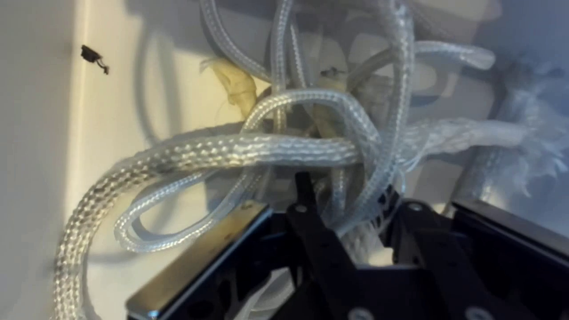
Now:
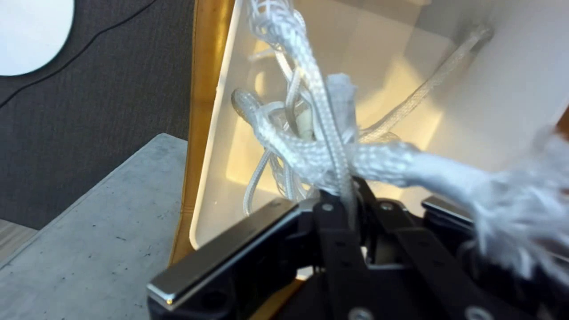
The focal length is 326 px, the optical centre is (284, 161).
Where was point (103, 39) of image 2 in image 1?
out of view
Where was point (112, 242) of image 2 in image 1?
out of view
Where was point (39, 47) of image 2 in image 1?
out of view
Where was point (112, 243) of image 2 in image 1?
out of view
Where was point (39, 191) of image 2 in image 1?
out of view
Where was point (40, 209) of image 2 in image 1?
out of view
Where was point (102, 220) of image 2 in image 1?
out of view
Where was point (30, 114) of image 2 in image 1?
out of view
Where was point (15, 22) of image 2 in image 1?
out of view
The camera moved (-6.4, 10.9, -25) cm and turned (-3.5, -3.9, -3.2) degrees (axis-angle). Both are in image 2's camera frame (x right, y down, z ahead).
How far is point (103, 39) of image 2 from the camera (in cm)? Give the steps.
Same point in image 1: out of view, so can't triangulate
Depth by eye ≈ 110.8 cm
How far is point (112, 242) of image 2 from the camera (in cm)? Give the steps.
Same point in image 1: out of view, so can't triangulate
Depth by eye ≈ 60.9 cm
